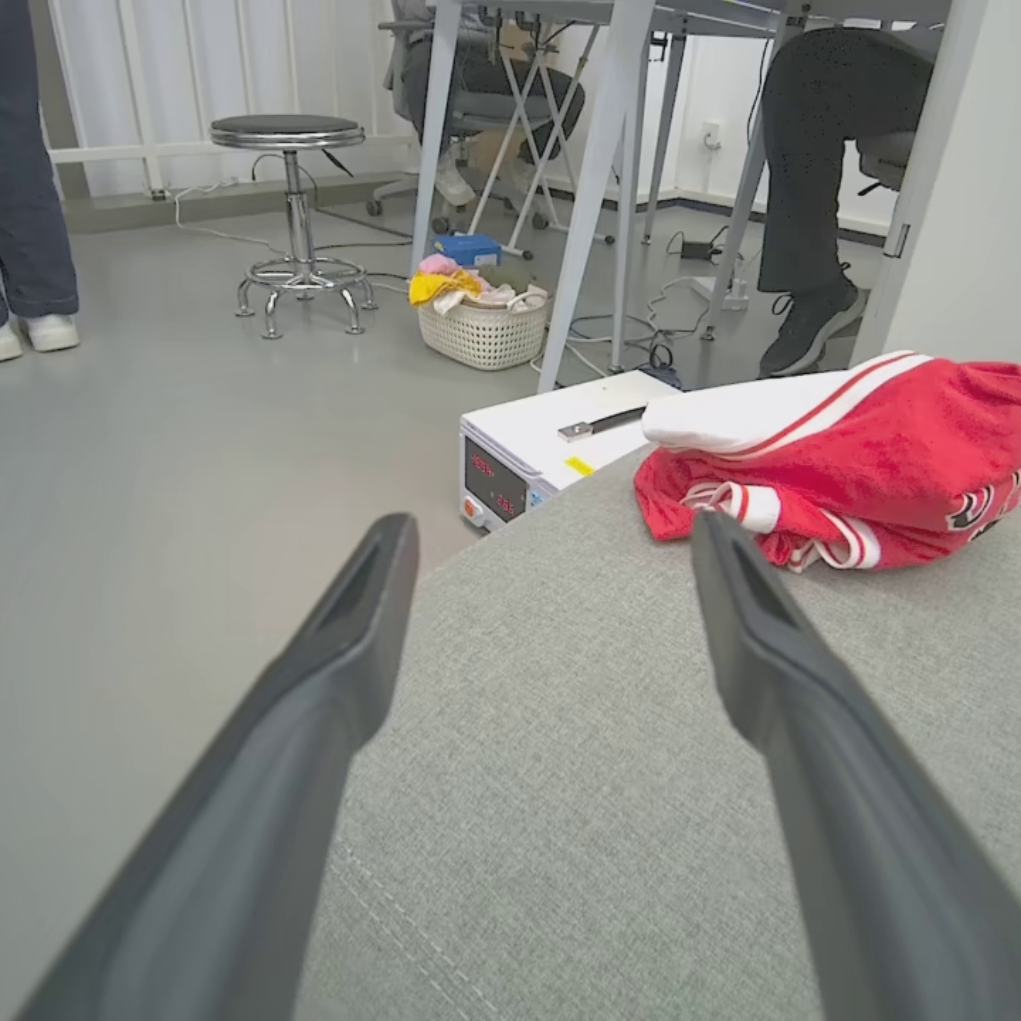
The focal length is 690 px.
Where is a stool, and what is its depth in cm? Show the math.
Location: (277, 132)
Opposite edges: (286, 115), (299, 299)
Size in the image = √((299 - 286)² + (299 - 115)²) = 184 px
Actual size ≈ 39.6 cm
Distance from the camera = focal length × actual size / size in the image = 690 × 39.6 / 184 = 148.5 cm
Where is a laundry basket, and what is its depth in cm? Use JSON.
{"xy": [491, 338], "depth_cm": 142.8}
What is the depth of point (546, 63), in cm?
238.4
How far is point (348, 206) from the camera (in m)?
2.920
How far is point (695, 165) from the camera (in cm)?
317.3
